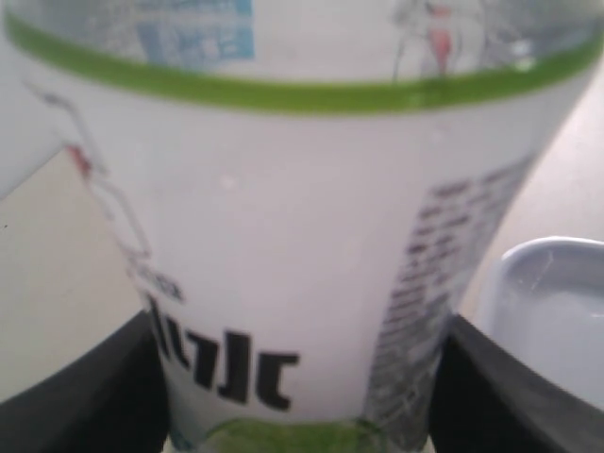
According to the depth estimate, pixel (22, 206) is 13 inches from the camera.
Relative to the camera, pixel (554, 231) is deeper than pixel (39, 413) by 5 inches.
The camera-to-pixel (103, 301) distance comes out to 10 inches.
